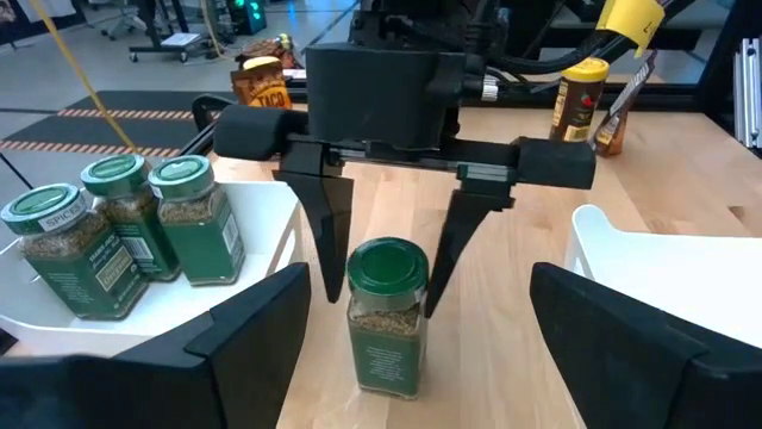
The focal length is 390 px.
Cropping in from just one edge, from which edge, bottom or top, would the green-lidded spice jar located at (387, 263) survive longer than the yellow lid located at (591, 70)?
top
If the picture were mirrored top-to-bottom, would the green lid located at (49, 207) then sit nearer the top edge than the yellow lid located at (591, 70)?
yes
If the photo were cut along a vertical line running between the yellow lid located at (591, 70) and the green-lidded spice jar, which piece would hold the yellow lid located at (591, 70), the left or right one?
right
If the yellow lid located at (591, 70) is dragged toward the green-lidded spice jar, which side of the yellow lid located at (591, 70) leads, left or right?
left
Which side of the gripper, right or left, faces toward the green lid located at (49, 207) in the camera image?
left
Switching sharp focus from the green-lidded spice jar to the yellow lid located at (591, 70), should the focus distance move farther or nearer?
farther
